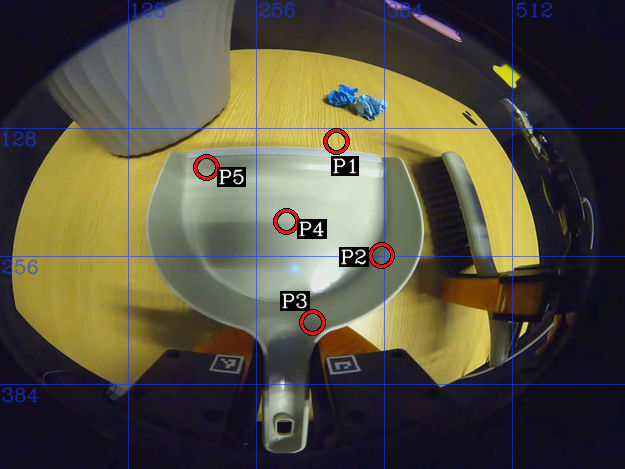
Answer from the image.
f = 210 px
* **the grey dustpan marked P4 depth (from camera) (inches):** 6
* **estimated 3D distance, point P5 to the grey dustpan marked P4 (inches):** 3
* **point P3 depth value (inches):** 4
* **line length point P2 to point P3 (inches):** 3
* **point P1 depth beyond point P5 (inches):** 2
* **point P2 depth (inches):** 6
